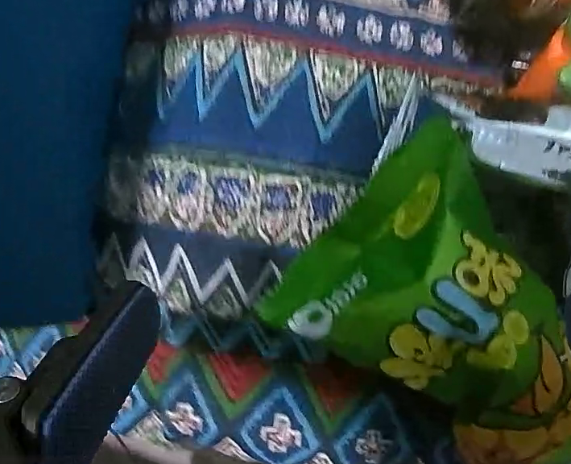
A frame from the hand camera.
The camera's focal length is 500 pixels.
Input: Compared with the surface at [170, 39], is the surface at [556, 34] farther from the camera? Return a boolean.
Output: false
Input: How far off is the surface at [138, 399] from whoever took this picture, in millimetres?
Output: 184
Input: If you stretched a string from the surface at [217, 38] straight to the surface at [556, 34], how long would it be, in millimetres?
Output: 131
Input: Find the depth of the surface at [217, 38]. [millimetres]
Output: 186
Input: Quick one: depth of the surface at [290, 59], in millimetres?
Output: 185
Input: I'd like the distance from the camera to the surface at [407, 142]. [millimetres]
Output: 146
